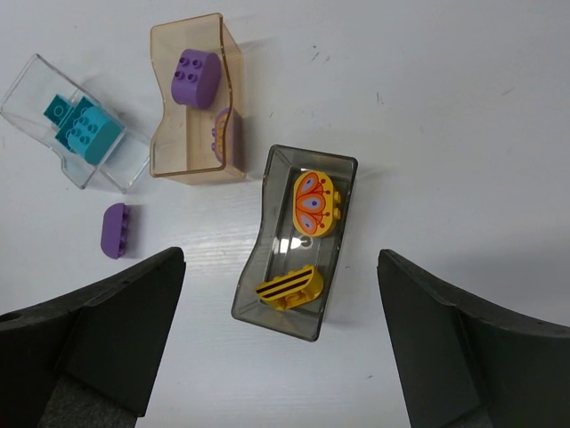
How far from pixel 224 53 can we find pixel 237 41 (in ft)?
0.240

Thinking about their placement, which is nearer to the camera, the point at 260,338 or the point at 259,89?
the point at 260,338

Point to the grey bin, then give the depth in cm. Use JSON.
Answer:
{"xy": [253, 301], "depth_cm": 34.1}

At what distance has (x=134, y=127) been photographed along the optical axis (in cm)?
42.7

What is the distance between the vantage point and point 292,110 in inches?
15.12

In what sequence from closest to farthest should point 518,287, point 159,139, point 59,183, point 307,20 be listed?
point 518,287 → point 159,139 → point 307,20 → point 59,183

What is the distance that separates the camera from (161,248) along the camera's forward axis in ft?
1.315

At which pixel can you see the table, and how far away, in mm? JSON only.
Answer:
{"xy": [445, 89], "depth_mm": 350}

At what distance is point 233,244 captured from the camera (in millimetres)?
382

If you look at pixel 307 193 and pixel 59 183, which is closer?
pixel 307 193

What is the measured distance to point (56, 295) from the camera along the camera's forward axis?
0.426 metres

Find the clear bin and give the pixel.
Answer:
(36, 85)

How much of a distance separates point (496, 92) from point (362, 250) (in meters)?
0.203

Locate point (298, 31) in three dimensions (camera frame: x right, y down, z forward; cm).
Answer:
(0.7, -20.3, 39.2)

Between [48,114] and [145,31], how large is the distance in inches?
6.26

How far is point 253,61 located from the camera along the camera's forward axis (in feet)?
1.315

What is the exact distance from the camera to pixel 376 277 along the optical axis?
346mm

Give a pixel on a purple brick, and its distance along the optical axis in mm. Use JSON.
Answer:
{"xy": [115, 229], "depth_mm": 389}

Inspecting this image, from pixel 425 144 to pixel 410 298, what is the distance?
0.278 metres

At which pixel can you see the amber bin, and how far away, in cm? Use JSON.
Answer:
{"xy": [165, 134], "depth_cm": 36.7}

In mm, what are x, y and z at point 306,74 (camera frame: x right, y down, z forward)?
(15, -151, 385)

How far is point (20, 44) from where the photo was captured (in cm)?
48.2
